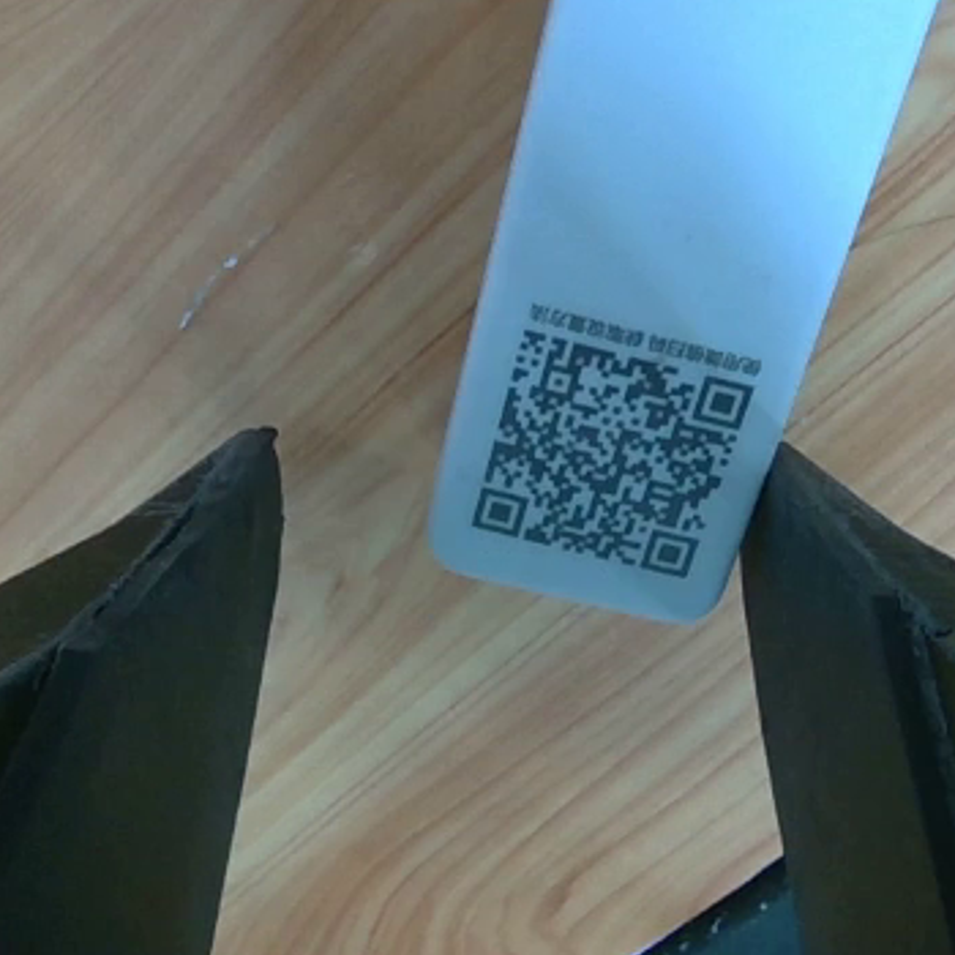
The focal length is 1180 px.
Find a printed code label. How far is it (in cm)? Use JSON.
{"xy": [623, 418], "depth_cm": 12.7}
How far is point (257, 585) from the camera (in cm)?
13.3
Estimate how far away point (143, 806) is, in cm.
9.3
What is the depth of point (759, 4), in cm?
11.0
